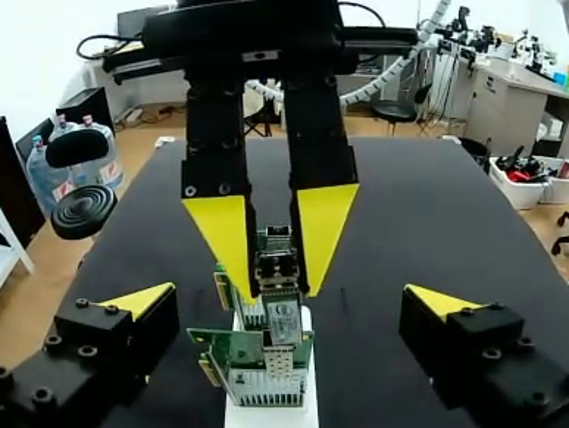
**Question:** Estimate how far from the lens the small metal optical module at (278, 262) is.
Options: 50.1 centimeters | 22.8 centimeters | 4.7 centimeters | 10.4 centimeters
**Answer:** 10.4 centimeters

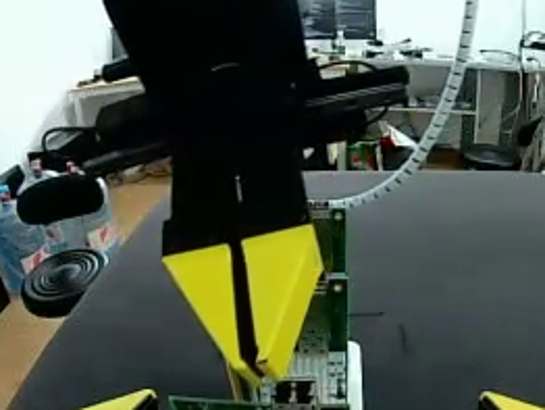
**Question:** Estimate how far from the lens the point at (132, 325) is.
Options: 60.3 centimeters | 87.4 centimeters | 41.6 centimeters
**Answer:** 41.6 centimeters

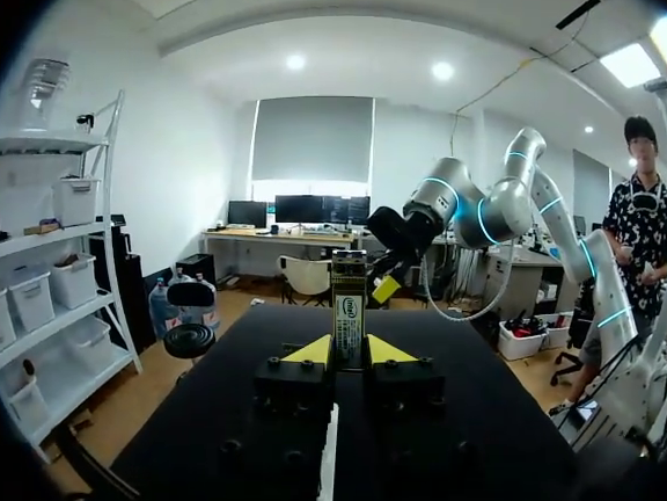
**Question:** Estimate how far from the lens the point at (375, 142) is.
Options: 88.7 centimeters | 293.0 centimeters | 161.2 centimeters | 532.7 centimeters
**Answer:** 293.0 centimeters

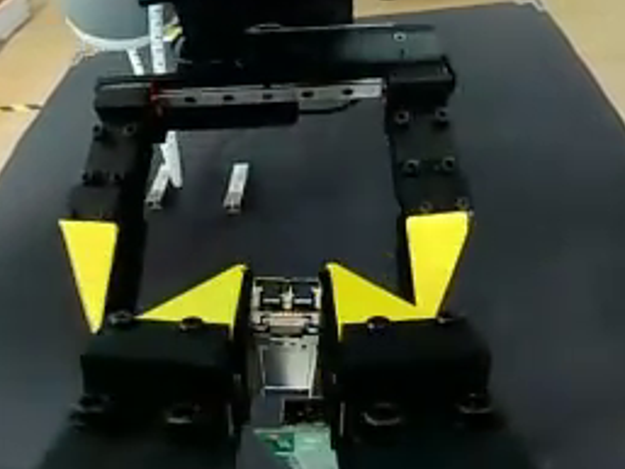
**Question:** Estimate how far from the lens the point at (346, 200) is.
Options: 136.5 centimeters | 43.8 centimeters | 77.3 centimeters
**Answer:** 43.8 centimeters

